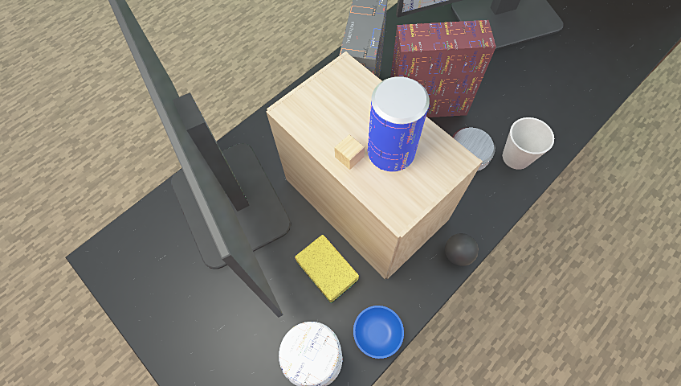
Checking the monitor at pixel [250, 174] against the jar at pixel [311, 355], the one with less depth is the jar.
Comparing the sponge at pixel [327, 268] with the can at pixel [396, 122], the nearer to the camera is the can.
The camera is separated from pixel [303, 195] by 32 inches.
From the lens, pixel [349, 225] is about 27 inches away.
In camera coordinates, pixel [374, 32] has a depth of 28 inches.
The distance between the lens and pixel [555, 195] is 58 inches.
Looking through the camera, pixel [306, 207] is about 31 inches away.
